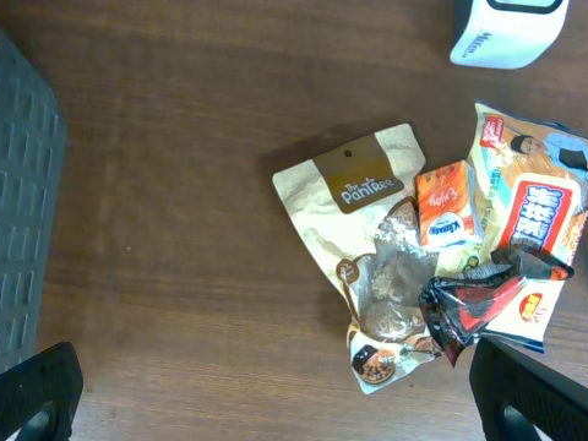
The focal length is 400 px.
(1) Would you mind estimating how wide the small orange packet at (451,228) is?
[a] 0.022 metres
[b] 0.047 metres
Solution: b
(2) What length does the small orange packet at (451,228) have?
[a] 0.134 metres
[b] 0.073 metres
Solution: b
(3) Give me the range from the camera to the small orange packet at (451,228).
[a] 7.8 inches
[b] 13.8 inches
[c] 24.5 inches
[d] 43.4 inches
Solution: b
